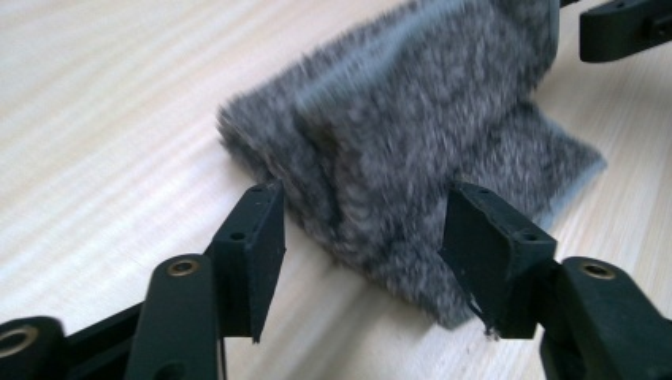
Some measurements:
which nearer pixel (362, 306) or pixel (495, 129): pixel (362, 306)
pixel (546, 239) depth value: 7.1 centimetres
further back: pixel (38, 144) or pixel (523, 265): pixel (38, 144)
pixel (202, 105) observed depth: 16.8 centimetres
